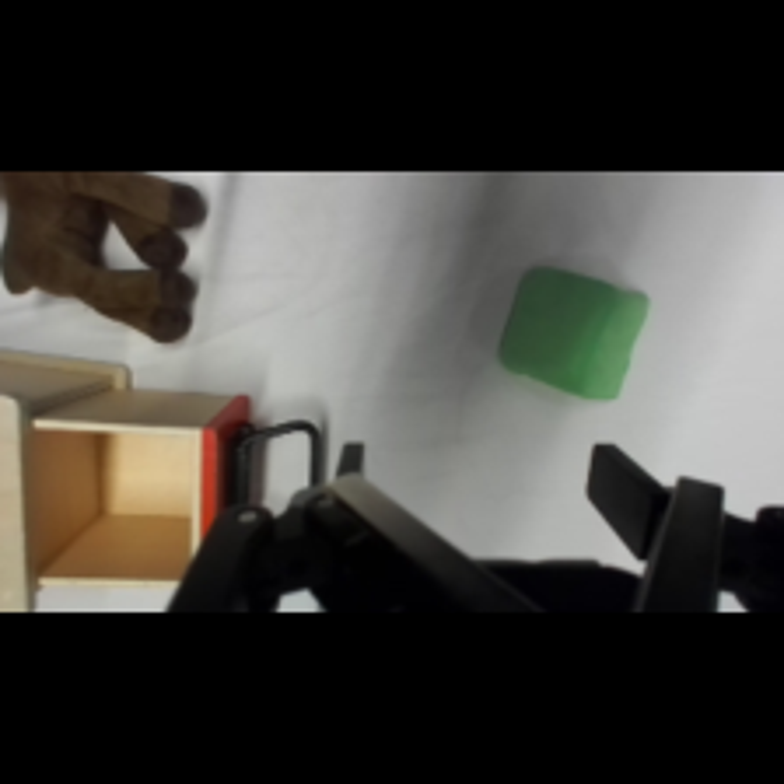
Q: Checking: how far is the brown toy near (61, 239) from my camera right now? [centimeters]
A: 28.3 centimeters.
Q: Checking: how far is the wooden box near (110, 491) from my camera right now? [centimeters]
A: 35.4 centimeters.
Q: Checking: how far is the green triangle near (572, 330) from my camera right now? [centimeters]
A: 29.5 centimeters.
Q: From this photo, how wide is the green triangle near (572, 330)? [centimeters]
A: 9.6 centimeters.
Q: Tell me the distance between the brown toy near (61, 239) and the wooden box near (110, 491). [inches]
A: 7.8 inches.
